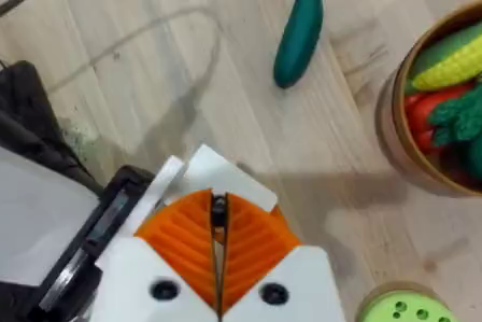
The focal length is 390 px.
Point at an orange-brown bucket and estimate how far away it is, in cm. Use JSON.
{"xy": [422, 162], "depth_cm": 27.9}
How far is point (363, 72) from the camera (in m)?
0.374
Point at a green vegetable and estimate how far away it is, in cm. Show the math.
Location: (299, 40)
Edge pixels: (282, 37), (315, 48)
Apparent size = √((315 - 282)² + (48 - 37)²) = 35 px
Physical size ≈ 3.1 cm
Depth = focal length · physical size / apparent size = 390 · 3.1 / 35 = 34.5 cm
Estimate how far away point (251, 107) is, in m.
0.390
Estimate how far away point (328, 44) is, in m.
0.378
